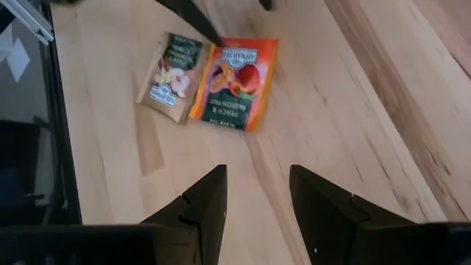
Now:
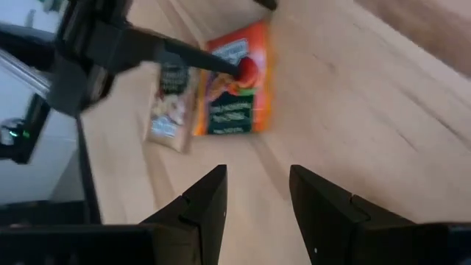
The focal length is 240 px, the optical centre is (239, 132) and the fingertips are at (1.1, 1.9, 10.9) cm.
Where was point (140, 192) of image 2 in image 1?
[126, 150]
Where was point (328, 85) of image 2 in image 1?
[318, 114]
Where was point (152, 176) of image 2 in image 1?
[140, 140]
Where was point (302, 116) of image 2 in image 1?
[287, 131]
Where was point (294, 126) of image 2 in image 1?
[278, 137]
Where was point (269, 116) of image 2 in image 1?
[260, 122]
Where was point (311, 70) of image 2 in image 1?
[303, 97]
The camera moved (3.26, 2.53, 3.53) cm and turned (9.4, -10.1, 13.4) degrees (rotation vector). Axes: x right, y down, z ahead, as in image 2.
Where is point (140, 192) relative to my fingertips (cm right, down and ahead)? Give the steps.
Same point in image 1: (126, 150)
Lens distortion: small
Without the rotation = (126, 150) rotated by (-9.4, 10.1, -13.4) degrees = (182, 208)
Parallax in x = 182 - 140 = 42 px
Pixels from centre = 182 - 239 = -57 px
Depth = (focal length · move right - pixels from centre · move ahead) / parallax = (240 · 3.26 - (-57) · 3.53) / 42 = (782.4 - (-201.21)) / 42 = 983.61 / 42 = 23.4 cm
Right of the camera = (x - centre x) · depth / focal length = (140 - 239) · 23.4 / 240 = -9.7 cm
Down from the camera = (y - centre y) · depth / focal length = (192 - 132) · 23.4 / 240 = 5.8 cm
From the fingertips = (right, down, depth) - fingertips = (-9.7, 5.8, 23.4) - (1.1, 1.9, 10.9) = (-10.8, 3.9, 12.5) cm
Between the fingers? no
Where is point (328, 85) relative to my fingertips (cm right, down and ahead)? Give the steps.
Same point in image 1: (318, 114)
Lens distortion: small
Without the rotation = (318, 114) rotated by (-9.4, 10.1, -13.4) degrees = (365, 129)
Parallax in y = 129 - 85 = 44 px
Pixels from centre = 129 - 132 = -3 px
Depth = (focal length · move down - pixels from centre · move ahead) / parallax = (240 · 2.53 - (-3) · 3.53) / 44 = (607.2 - (-10.59)) / 44 = 617.79 / 44 = 14.0 cm
Right of the camera = (x - centre x) · depth / focal length = (328 - 239) · 14.0 / 240 = 5.2 cm
Down from the camera = (y - centre y) · depth / focal length = (85 - 132) · 14.0 / 240 = -2.7 cm
From the fingertips = (right, down, depth) - fingertips = (5.2, -2.7, 14.0) - (1.1, 1.9, 10.9) = (4.1, -4.6, 3.1) cm
Between the fingers? no
